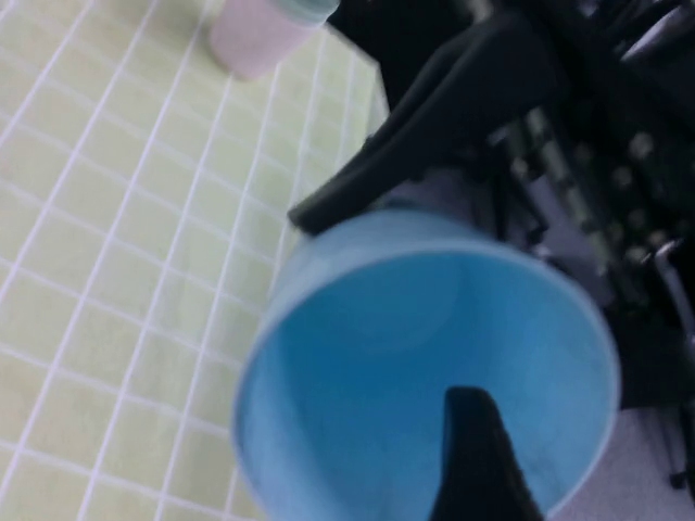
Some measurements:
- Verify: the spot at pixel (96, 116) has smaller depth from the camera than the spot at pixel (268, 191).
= yes
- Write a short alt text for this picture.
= A robot gripper holds a light blue cup beside a pale tiled surface, with a pink item in the background.
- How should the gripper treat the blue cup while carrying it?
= It should hold the wall of the cup firmly but gently, so that it neither slips nor gets squeezed out of shape.
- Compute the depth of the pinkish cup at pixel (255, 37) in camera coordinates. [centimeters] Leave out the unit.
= 49.8
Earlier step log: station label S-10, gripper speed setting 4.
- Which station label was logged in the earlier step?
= The station label logged was S-10.
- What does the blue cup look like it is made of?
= It looks like it is made of smooth plastic.
